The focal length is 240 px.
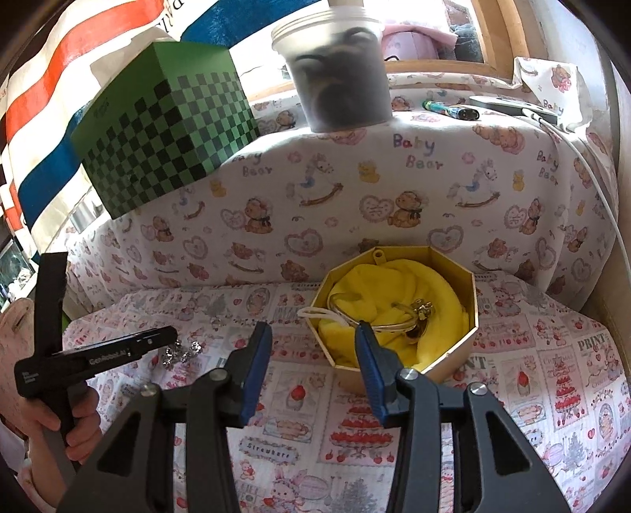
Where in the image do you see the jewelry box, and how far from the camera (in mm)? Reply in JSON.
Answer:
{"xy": [471, 312], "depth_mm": 134}

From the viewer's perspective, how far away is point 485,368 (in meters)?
0.130

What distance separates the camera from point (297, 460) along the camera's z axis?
12.2cm

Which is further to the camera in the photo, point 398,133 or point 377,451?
point 398,133

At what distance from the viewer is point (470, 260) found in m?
0.205

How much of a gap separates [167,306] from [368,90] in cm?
34.1

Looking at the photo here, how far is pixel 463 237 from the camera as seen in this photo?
19.1 cm

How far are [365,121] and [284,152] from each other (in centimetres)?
7.0

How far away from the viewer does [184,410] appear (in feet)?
0.199

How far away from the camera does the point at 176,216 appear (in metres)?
0.233

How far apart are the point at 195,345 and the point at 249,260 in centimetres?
11.2

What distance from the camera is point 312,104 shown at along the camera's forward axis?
0.541ft

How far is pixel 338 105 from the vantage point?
6.19 inches

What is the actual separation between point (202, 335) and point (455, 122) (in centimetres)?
30.9

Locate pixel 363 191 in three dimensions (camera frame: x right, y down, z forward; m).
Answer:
(0.040, -0.060, 0.184)

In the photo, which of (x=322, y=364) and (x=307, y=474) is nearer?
(x=307, y=474)

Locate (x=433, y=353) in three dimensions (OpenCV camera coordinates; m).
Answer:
(0.076, 0.055, 0.133)

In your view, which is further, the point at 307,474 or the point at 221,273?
the point at 221,273
